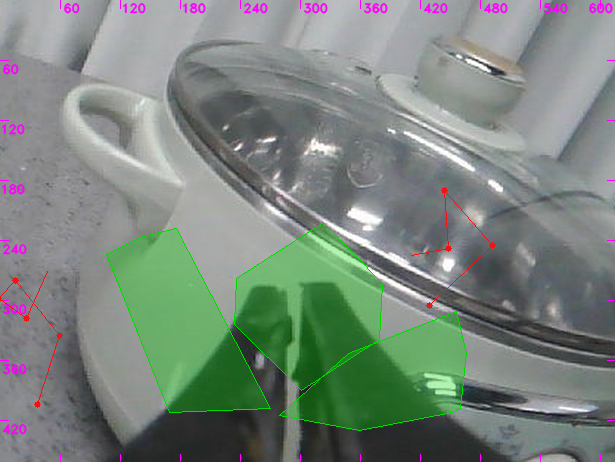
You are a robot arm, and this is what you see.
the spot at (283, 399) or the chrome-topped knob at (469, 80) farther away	the chrome-topped knob at (469, 80)
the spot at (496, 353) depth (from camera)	23.8 centimetres
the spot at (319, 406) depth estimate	9.5 centimetres
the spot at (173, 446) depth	7.0 centimetres
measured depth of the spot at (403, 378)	8.5 centimetres
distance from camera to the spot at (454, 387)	23.8 centimetres
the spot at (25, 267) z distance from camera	39.3 centimetres
